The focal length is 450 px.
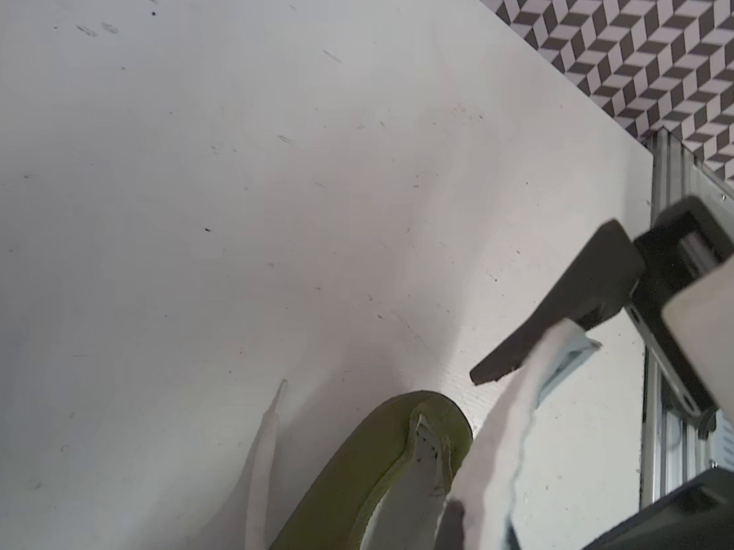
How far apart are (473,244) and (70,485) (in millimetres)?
292

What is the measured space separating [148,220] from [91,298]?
5.1 centimetres

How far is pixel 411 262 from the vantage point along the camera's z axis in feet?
1.146

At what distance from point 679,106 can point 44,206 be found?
0.667 m

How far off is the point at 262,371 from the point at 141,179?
5.22 inches

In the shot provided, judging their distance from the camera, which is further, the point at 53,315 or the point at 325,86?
the point at 325,86

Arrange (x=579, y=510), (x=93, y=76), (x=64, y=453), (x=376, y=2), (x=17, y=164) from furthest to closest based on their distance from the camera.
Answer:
(x=376, y=2), (x=579, y=510), (x=93, y=76), (x=17, y=164), (x=64, y=453)

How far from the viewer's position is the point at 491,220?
39.6cm

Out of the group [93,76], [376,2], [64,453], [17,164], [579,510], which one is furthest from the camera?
[376,2]

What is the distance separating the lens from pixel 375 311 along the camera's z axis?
1.064ft

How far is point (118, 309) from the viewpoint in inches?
10.51

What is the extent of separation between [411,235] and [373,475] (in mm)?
181

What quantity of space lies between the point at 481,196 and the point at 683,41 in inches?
13.48

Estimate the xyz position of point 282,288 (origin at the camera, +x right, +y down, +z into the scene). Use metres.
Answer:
(-0.052, 0.008, 0.305)

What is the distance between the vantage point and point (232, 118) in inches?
13.03

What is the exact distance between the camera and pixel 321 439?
0.928 feet

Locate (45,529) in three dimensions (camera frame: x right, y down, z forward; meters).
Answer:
(-0.139, 0.104, 0.229)

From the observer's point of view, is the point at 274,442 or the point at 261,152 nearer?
the point at 274,442

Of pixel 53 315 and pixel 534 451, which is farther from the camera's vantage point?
pixel 534 451

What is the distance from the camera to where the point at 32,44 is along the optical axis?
296 mm

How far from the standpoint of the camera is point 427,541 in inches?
9.06

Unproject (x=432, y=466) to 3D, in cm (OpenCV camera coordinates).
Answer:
(3.6, 9.4, 23.9)

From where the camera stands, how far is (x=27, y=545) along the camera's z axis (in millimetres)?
226
